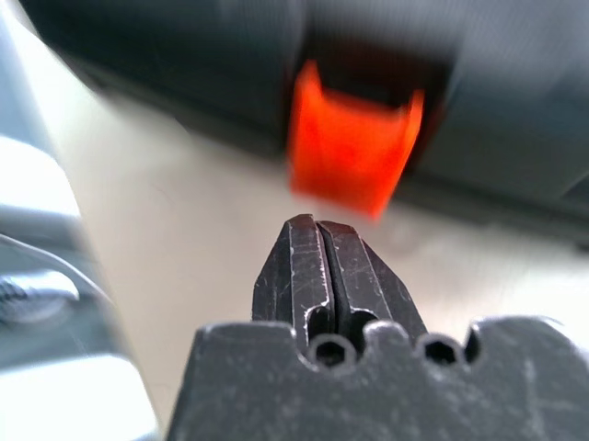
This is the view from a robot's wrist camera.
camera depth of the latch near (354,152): 3.3 inches.
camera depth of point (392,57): 3.2 inches.
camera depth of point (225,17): 3.3 inches.
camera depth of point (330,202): 3.8 inches.
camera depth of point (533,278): 4.9 inches.
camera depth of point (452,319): 4.7 inches.
